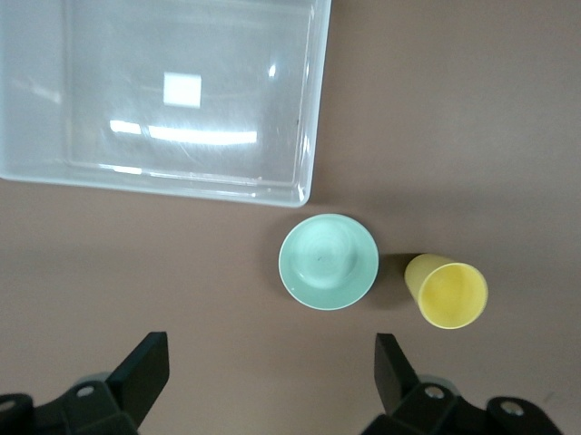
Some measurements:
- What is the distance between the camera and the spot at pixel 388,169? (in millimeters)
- Its depth is about 449 mm.
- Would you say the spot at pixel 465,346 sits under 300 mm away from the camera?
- no
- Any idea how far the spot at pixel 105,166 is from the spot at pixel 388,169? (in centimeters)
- Roughly 36.1 cm in a straight line.
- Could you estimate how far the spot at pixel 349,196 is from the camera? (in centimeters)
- Its depth is about 45.6 cm.
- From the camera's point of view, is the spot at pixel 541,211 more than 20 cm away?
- yes
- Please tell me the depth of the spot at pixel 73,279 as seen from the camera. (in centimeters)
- Its depth is about 47.3 cm.
